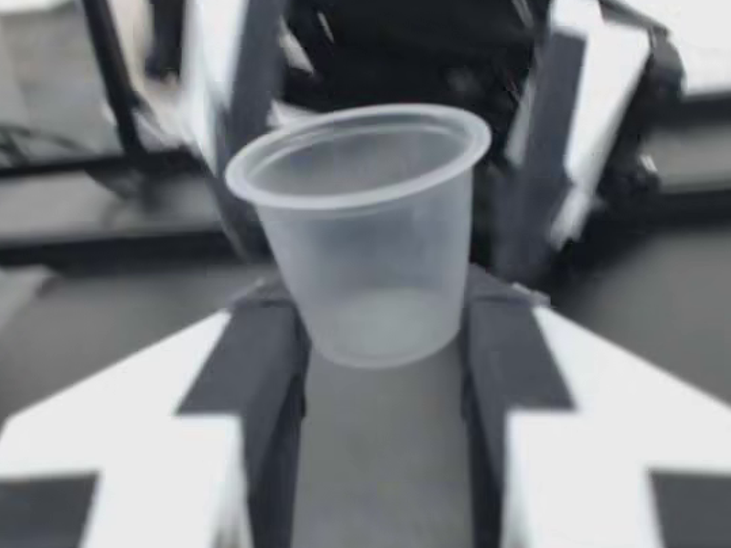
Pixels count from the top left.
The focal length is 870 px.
Tell me the distance from the viewpoint to the spot at column 136, row 335. Give it in inches.

Looks like 20.1 inches.

Tell me the distance from the viewpoint to the spot at column 223, row 284. Give it in inches.

Looks like 21.7 inches.

Tell me the distance from the viewpoint to the spot at column 299, row 497. Give it in inches.

Looks like 14.3 inches.

Tell me the distance from the viewpoint to the spot at column 372, row 472. Give it in inches.

Looks like 14.6 inches.

Tell me the distance from the viewpoint to the spot at column 372, row 391. Give it in inches.

Looks like 16.6 inches.

Tell me the distance from the viewpoint to the spot at column 658, row 247. Give it in inches.

Looks like 20.2 inches.

